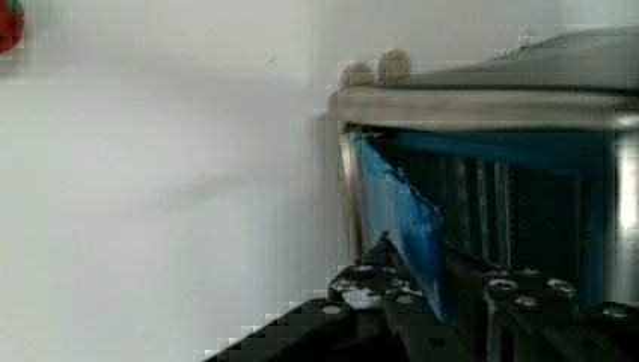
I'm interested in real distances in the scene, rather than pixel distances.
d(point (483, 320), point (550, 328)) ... 35 millimetres
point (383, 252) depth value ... 149 millimetres
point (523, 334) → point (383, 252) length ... 51 millimetres
